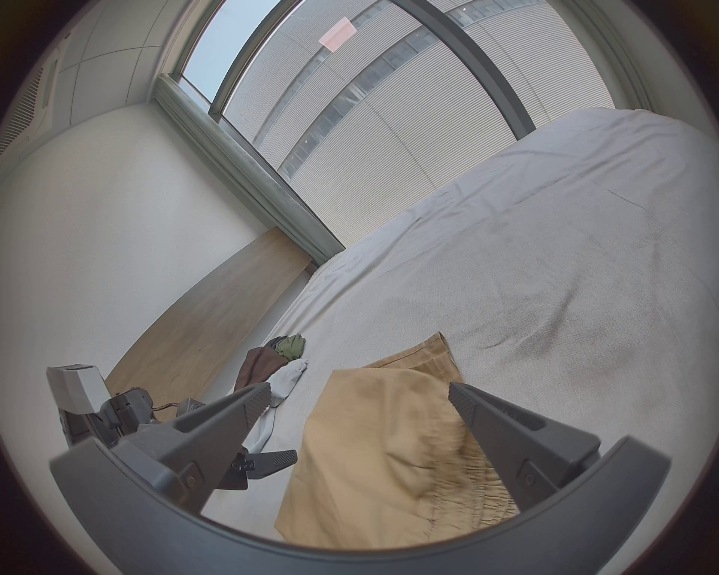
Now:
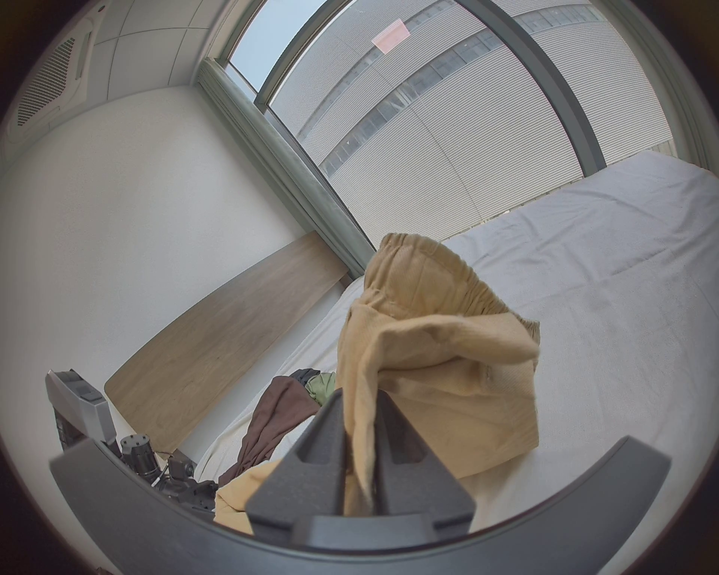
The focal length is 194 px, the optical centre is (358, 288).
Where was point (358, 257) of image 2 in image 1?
[320, 246]
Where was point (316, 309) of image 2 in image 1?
[286, 297]
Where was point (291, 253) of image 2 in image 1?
[256, 249]
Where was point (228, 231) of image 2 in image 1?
[196, 235]
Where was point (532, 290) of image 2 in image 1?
[448, 233]
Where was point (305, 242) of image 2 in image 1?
[268, 237]
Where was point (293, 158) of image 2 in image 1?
[249, 161]
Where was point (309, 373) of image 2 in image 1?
[278, 339]
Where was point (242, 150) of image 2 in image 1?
[200, 159]
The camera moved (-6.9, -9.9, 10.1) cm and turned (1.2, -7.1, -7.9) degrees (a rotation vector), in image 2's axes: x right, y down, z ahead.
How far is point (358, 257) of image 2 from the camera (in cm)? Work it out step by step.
Same point in image 1: (320, 246)
Lens distortion: small
Without the rotation = (320, 246) rotated by (-1.2, 7.1, 7.9) degrees = (350, 248)
Shift in y = 248 − 257 = -9 px, too small to triangulate
Depth ≈ 131.1 cm
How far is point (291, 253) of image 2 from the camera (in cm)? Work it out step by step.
Same point in image 1: (256, 249)
Lens distortion: too large to triangulate
Depth ≈ 117.9 cm
